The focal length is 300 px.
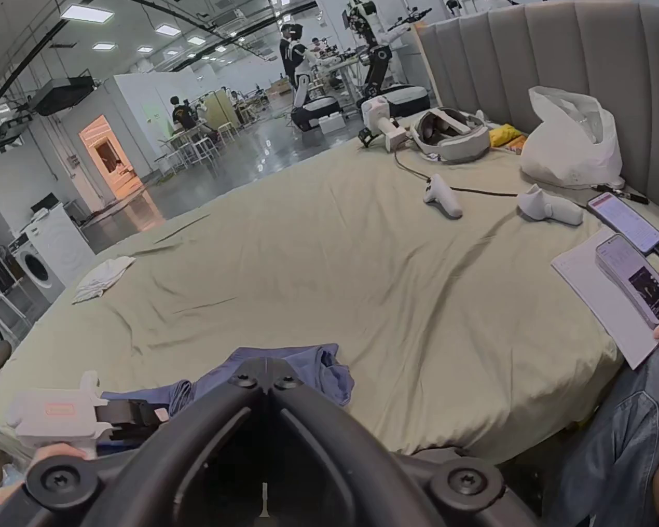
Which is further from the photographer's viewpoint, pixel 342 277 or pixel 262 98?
pixel 262 98

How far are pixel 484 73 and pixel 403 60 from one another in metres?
3.718

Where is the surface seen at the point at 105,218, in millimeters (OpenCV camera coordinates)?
(-4762, -882, 4998)

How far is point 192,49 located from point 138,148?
116.99 inches

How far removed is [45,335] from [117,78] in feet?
23.862

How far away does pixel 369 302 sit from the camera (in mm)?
469

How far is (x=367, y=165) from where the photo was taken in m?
0.903

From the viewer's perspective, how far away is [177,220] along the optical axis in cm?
117.9

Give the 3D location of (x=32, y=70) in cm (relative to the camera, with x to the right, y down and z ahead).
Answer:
(-684.6, -454.9, 333.5)

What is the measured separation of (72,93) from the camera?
13.765 feet

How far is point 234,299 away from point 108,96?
25.580 feet

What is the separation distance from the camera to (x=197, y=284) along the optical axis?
0.668m

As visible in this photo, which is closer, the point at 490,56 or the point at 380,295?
the point at 380,295

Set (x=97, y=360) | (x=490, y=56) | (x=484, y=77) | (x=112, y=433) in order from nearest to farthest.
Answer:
(x=112, y=433) < (x=97, y=360) < (x=490, y=56) < (x=484, y=77)

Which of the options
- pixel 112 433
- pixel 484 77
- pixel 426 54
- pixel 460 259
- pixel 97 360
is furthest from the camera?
pixel 426 54

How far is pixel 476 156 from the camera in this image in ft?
2.280

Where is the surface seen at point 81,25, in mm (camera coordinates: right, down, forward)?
(-5268, -5303, 3337)

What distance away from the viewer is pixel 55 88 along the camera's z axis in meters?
3.524

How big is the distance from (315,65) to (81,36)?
601.1 centimetres

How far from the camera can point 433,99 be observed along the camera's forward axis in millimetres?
3145

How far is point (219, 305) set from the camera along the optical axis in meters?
0.579

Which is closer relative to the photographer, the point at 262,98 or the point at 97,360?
the point at 97,360

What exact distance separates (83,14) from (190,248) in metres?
4.878
